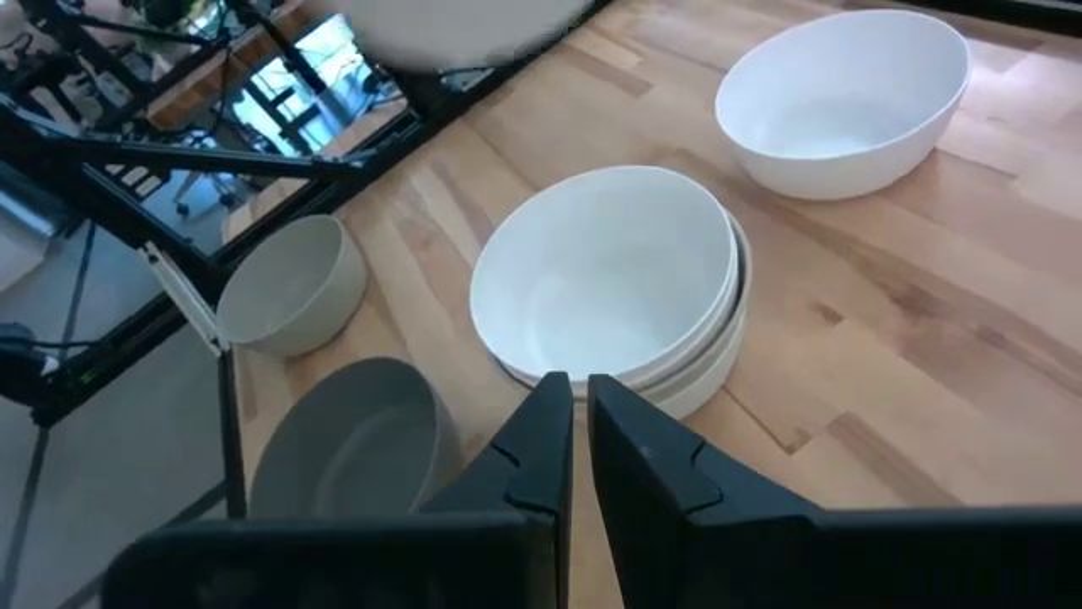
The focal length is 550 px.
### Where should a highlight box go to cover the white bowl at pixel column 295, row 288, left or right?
Left.

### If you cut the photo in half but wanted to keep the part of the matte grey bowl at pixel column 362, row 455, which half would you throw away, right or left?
Right.

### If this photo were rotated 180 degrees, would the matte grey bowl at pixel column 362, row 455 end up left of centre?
No.

